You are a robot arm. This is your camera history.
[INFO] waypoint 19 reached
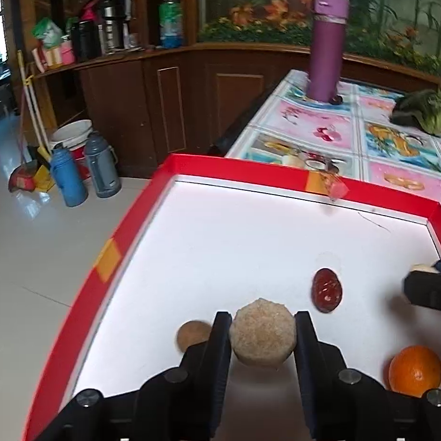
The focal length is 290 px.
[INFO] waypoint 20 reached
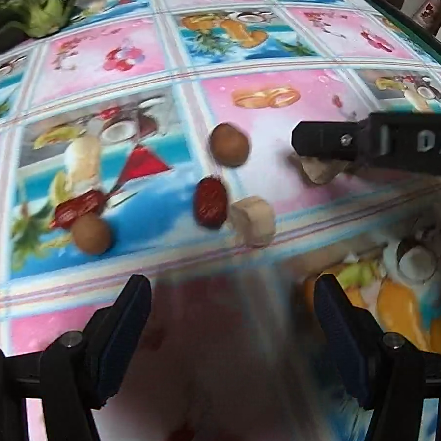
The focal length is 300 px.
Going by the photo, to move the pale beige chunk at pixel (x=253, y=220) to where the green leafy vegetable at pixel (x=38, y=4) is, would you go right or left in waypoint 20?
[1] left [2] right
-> 1
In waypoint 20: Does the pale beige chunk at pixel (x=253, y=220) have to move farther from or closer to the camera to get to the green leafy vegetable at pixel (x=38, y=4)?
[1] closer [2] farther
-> 2
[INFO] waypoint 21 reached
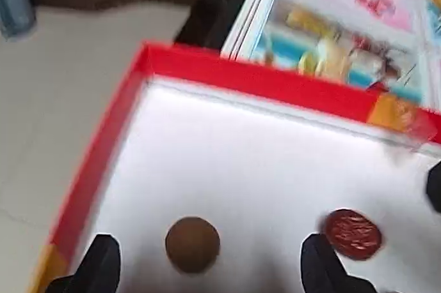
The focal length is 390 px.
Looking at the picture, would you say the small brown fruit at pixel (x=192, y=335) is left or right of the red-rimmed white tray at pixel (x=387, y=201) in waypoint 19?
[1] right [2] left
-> 2
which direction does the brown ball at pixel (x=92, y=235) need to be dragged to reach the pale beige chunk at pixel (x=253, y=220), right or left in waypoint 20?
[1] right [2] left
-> 1
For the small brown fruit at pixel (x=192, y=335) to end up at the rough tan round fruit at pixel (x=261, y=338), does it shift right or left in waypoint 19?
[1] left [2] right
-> 2
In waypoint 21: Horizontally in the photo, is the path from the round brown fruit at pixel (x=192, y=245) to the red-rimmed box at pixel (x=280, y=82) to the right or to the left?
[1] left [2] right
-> 2
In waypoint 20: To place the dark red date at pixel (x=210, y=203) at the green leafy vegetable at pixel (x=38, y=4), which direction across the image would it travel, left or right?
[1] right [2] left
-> 2
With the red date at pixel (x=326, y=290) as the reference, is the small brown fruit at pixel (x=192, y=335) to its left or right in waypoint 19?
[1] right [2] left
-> 2
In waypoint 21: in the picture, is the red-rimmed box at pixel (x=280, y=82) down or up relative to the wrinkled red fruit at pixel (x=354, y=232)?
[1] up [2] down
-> 1
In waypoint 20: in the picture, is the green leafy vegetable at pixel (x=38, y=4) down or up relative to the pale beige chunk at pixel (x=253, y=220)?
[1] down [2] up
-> 2
